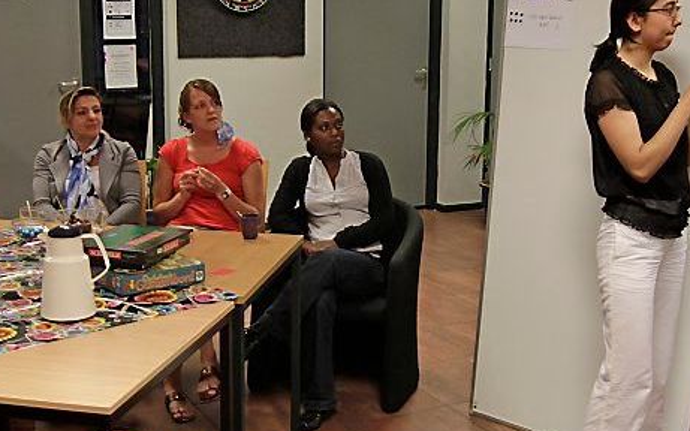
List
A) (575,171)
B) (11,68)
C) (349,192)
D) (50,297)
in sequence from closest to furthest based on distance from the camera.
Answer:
(50,297), (575,171), (349,192), (11,68)

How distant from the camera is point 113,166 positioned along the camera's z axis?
4.29 m

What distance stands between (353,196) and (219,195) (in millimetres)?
520

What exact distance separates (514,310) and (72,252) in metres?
1.70

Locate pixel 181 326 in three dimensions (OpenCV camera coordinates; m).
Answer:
(-0.40, 0.27, 2.56)

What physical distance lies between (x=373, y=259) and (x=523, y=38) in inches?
39.3

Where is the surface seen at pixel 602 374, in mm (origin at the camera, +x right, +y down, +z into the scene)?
(742, 460, 2995)

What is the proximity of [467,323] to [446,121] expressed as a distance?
2.94 meters

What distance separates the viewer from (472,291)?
5.68m

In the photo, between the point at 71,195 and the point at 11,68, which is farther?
the point at 11,68

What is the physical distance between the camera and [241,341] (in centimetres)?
284

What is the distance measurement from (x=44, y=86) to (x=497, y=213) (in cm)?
368

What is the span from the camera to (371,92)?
752 cm

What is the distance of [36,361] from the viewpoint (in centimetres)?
229

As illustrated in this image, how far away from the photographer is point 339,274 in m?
3.87

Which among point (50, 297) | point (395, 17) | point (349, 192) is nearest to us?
point (50, 297)

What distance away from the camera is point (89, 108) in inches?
164

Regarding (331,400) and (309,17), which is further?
(309,17)

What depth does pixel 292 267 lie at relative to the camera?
11.9 feet

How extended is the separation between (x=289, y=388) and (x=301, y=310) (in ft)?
1.71

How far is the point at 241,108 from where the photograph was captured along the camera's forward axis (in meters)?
6.85

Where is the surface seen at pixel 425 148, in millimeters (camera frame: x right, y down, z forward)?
(603, -495, 7818)

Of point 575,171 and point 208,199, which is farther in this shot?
point 208,199
